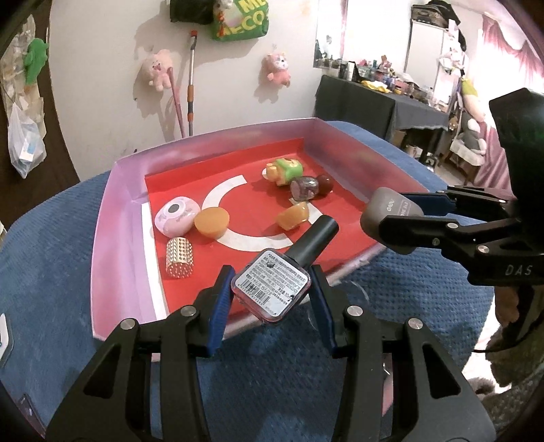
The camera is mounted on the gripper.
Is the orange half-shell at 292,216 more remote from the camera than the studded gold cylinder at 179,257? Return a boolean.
True
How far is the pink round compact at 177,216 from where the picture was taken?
20.3 centimeters from the camera.
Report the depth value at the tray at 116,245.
Its depth is about 16.5 centimeters.
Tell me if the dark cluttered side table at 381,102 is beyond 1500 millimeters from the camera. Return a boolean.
False
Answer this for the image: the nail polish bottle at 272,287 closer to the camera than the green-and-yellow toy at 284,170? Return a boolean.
True
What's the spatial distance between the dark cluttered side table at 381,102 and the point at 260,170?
~113.0 centimeters
